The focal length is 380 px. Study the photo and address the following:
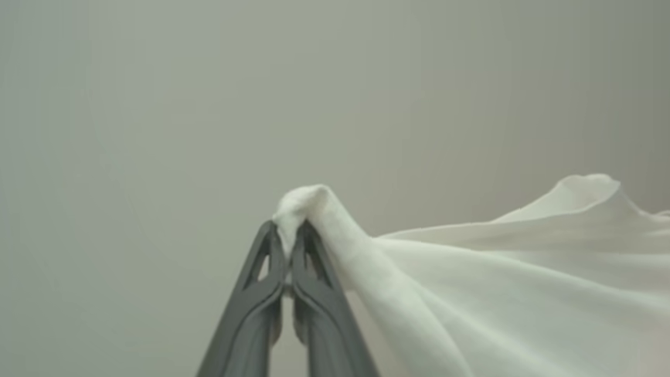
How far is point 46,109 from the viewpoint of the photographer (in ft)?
0.89

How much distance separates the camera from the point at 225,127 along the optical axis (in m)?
0.28

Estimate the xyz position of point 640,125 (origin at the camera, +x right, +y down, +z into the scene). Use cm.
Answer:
(31.7, -6.5, 44.1)

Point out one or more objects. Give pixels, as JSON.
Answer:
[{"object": "garment", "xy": [550, 311]}]

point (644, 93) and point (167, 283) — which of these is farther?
point (644, 93)

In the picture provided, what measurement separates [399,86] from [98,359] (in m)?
0.39

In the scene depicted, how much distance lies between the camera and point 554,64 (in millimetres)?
409

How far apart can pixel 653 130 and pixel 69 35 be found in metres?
0.57

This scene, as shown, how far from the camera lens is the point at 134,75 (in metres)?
0.28

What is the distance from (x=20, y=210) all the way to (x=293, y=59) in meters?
0.25

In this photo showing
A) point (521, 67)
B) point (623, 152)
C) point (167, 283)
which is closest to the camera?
point (167, 283)

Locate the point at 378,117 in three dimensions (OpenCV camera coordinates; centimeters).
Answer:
(3.5, -5.9, 32.5)

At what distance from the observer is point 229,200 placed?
305 millimetres

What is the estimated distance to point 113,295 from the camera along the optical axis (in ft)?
1.05

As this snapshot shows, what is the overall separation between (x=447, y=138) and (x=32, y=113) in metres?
0.36

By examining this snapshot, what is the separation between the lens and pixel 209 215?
312mm

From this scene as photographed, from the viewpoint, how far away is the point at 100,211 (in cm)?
29.4

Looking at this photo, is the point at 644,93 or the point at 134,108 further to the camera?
the point at 644,93
